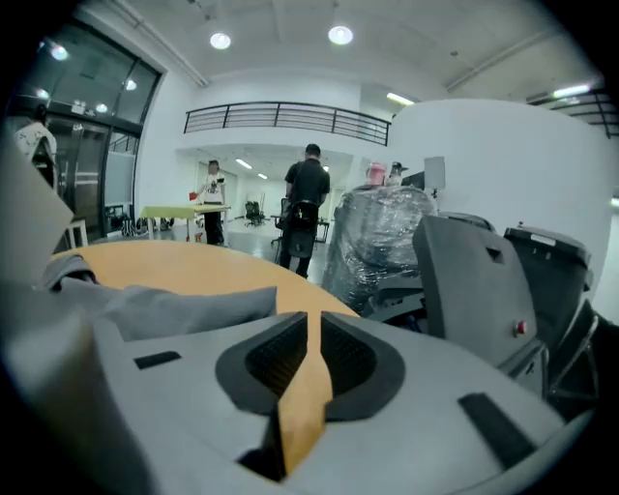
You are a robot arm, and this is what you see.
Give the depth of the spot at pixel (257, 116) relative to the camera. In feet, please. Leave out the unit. 10.1
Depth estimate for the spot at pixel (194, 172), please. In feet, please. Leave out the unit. 13.8
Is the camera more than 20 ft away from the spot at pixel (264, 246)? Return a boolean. false
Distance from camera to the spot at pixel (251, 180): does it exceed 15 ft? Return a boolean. true
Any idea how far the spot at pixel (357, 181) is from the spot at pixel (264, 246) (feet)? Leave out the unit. 8.9
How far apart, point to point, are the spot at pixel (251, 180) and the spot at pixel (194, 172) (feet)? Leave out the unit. 9.4
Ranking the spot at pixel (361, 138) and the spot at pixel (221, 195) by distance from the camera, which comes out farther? spot at pixel (361, 138)
